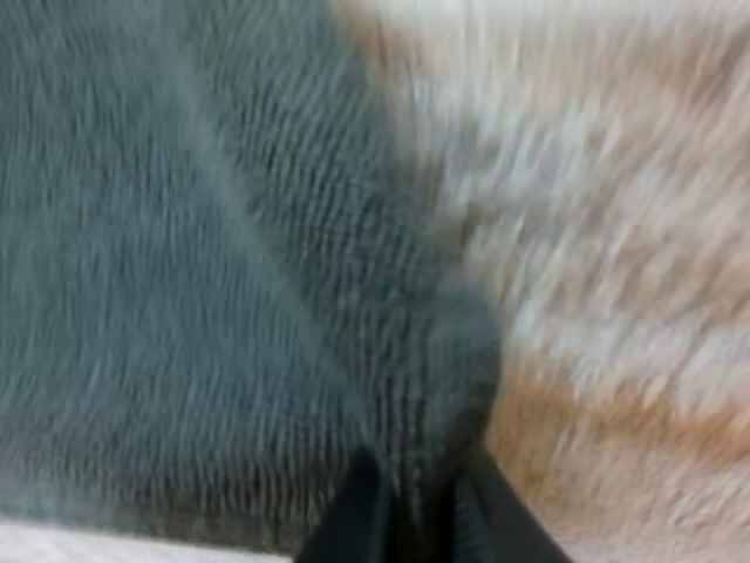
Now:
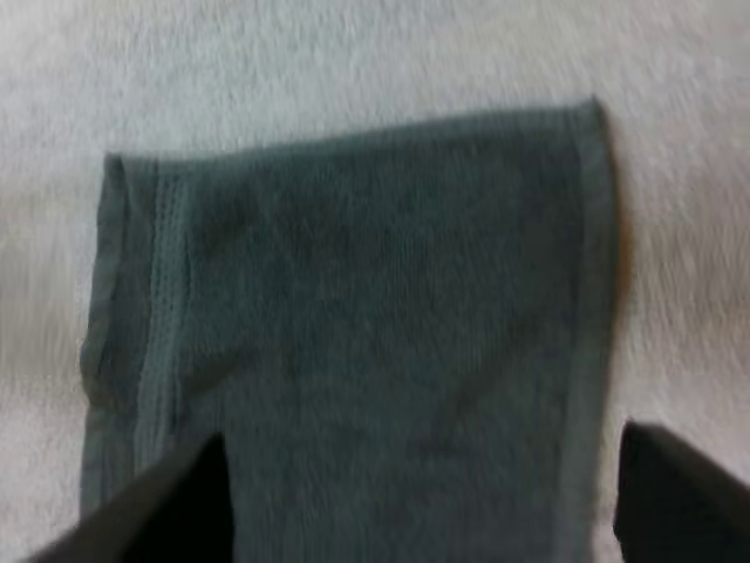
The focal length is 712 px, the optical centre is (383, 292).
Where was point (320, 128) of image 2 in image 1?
out of view
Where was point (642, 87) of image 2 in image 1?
out of view
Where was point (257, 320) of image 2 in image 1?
out of view
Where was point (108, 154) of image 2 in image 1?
out of view
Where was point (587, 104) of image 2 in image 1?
out of view
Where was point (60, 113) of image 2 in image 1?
out of view
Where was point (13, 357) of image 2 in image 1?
out of view
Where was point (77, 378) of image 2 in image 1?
out of view
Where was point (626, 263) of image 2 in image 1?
out of view
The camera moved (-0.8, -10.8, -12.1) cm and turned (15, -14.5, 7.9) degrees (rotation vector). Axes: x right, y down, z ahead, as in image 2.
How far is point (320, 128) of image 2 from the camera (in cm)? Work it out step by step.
Match in image 1: out of view, so can't triangulate
Estimated depth ≈ 34.9 cm
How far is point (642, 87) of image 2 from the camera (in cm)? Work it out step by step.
Match in image 1: out of view, so can't triangulate
Estimated depth ≈ 28.1 cm
